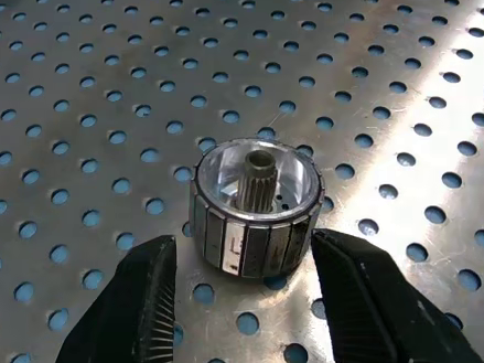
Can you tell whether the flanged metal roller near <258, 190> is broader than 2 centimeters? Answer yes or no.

yes

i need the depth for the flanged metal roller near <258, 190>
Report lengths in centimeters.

It's 11.1 centimeters away.

